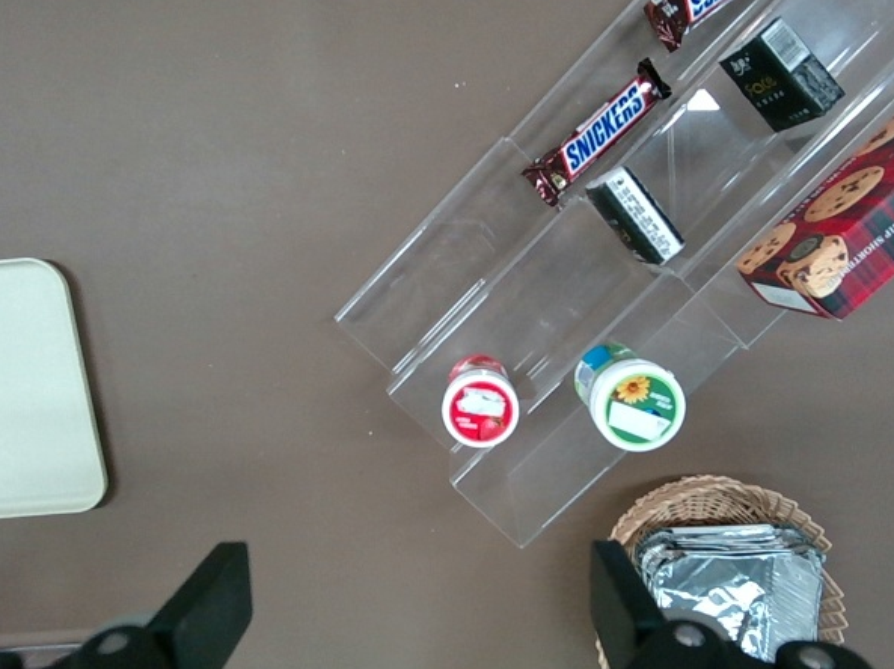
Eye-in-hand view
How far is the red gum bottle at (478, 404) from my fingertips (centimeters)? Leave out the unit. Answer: 25.8
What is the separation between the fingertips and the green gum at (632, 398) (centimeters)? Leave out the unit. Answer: 22.3
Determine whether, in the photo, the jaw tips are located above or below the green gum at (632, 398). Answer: Below
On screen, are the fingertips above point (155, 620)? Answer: Yes
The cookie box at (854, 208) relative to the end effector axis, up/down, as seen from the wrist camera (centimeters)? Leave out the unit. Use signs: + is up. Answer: 10.9
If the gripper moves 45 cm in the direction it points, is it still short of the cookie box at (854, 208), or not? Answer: No
